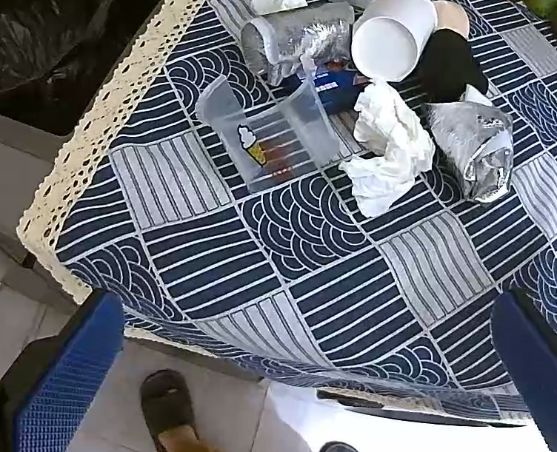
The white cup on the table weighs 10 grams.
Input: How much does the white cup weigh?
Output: The white cup weighs 10 grams.
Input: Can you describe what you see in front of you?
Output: A table with a patterned cloth holds a white cup, a clear plastic item, crumpled tissue and silvery crumpled objects, with a foot in a dark sandal on the tiled floor below.
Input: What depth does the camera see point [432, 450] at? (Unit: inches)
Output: Looking through the camera, point [432, 450] is about 42.9 inches away.
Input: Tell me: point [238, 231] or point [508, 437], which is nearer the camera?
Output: Comparing point [238, 231] and point [508, 437], the smaller distance from the camera belongs to point [238, 231].
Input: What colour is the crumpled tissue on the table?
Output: White
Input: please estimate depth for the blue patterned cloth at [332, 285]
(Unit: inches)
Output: The camera's distance to the blue patterned cloth at [332, 285] comes out to 12.3 inches.
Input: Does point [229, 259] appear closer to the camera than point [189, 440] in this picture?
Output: Yep
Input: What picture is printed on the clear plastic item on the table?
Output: An ice cream cone
